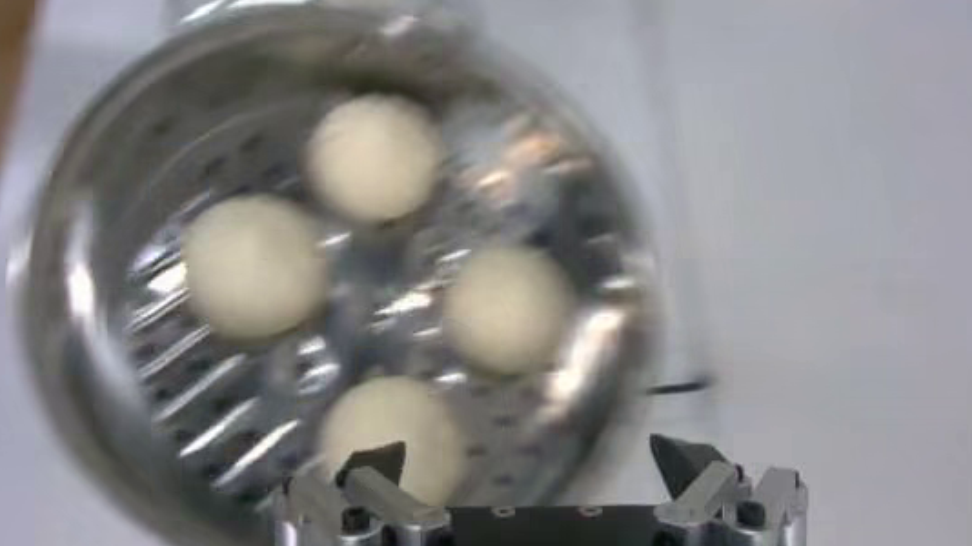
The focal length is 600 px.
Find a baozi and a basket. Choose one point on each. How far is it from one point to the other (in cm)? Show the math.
Baozi: at (255, 264), depth: about 29.4 cm
Basket: at (79, 343), depth: about 27.4 cm
Difference across the image: about 8.3 cm
Depth difference = 29.4 - 27.4 = 2.0 cm
Total distance = sqrt(difference across the image^2 + depth difference^2) = sqrt(8.3^2 + 2.0^2) = 8.5 cm
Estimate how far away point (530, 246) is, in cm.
38.8
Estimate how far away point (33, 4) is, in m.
1.251
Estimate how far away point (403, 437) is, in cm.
30.0
